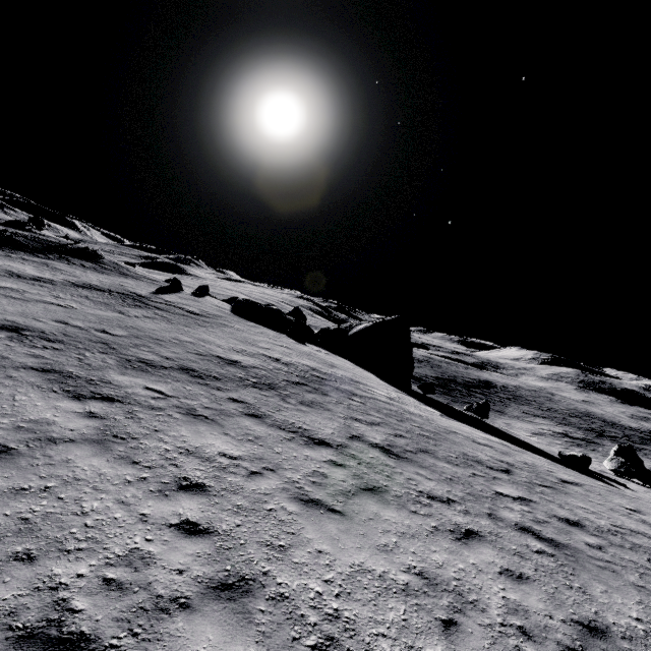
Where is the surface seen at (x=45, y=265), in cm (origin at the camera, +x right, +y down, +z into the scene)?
(-2358, -501, 2739)

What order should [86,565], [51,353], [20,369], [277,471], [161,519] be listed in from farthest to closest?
[51,353], [20,369], [277,471], [161,519], [86,565]

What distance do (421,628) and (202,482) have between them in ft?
13.6

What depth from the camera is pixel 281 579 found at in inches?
179

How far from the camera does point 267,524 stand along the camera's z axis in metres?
5.52

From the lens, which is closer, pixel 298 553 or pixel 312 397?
pixel 298 553

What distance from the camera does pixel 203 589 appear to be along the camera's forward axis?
13.4 ft

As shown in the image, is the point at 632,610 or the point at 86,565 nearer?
the point at 86,565

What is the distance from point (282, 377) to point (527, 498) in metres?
10.0

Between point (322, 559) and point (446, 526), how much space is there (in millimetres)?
3276

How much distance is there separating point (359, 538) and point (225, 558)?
7.97ft

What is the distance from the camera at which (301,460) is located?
26.4 ft

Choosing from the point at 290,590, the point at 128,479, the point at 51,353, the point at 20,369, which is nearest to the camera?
the point at 290,590

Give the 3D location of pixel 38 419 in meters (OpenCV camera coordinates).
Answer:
(-5.80, 1.90, 6.57)

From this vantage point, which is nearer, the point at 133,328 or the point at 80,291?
the point at 133,328

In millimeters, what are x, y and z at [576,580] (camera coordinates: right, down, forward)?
(4923, 5003, 6391)

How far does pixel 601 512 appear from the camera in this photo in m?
10.0

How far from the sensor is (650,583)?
6.98 m

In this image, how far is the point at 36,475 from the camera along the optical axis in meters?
5.12

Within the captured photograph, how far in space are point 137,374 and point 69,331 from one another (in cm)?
499

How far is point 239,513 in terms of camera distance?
560 cm

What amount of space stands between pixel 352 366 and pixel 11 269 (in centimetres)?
2524

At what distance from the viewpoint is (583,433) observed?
50125mm
